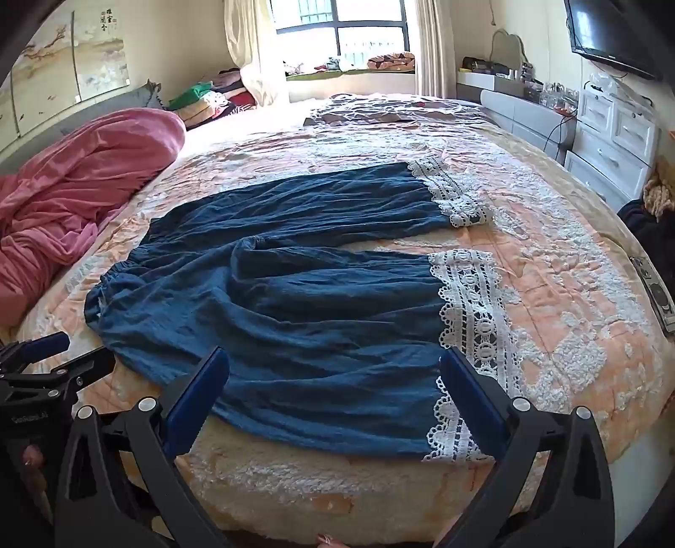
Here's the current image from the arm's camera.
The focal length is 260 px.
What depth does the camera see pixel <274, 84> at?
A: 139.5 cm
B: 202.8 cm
B
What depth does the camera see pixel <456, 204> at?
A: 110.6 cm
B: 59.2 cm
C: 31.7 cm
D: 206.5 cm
C
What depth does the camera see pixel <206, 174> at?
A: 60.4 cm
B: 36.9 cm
A
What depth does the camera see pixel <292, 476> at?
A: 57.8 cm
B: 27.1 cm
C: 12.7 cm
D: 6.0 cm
C
